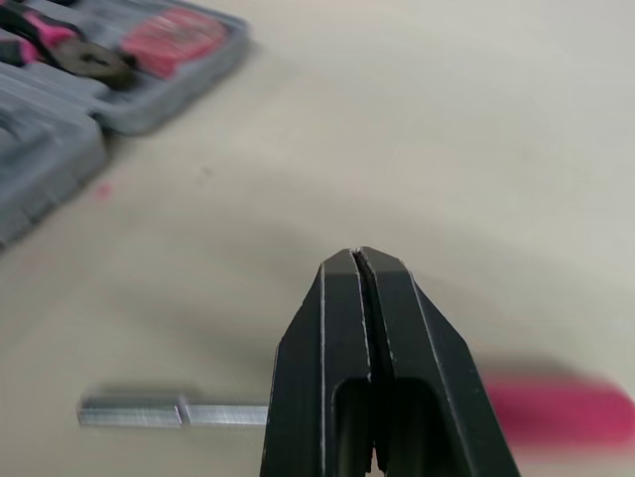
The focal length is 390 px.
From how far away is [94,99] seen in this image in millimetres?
196

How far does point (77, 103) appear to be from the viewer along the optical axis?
194mm

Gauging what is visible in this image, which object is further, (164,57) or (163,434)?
(164,57)

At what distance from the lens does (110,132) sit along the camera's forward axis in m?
0.202

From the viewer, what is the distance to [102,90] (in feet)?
0.673

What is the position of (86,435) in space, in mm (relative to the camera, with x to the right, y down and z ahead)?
(-72, 61, 119)

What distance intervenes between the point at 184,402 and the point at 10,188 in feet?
0.382

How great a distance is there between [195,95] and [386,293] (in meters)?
0.201

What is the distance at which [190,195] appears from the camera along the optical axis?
0.590 ft

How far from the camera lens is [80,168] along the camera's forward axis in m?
0.178

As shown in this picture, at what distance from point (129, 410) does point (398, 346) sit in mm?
102

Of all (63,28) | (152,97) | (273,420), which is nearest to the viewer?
(273,420)

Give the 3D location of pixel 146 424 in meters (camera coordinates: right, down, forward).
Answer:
(-0.054, 0.058, 0.120)

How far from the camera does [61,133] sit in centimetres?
18.7

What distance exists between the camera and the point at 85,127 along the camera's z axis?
0.598 ft

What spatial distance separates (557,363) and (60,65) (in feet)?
0.922

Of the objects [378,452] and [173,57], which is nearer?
[378,452]

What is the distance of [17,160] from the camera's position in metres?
0.180

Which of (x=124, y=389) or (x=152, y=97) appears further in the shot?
(x=152, y=97)

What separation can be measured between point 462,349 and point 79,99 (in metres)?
0.216

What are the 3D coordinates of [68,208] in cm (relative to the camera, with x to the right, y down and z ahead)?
(-11.4, -1.4, 17.5)

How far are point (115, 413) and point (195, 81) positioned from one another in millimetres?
176

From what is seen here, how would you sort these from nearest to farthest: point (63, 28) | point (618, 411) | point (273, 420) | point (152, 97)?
point (273, 420)
point (618, 411)
point (152, 97)
point (63, 28)
